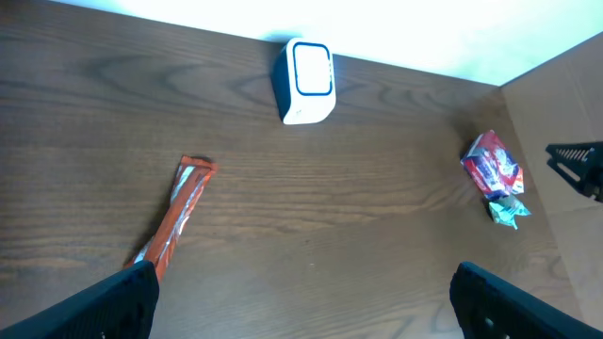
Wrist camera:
Input: How far back from the lens is the point at (333, 101) in centimeters? Reply in plain English.
Output: 51.7 centimetres, roughly.
Input: How far off is the point at (83, 91) from whoever took this picture in centimeters? Reply in plain English.
Output: Depth: 39.4 centimetres.
Input: Depth of the point at (271, 135) from the viewer in centimeters? Reply in plain English.
Output: Close to 51.4 centimetres.
Input: Based on this photo, what's the distance between the point at (83, 91) and the point at (130, 215) in centimeters? Reply in plain English.
Output: ~17.4 centimetres
Input: Determine whether the point at (70, 318) is positioned farther from the camera than the point at (305, 284). Answer yes or no.
Output: no
Input: Say the depth of the point at (102, 326). In centimeters, please. Reply in plain English.
Output: I'd say 7.1 centimetres.
Input: Estimate depth: the point at (130, 215). In centimeters, please. Reply in plain English.
Output: It's roughly 38.0 centimetres from the lens.
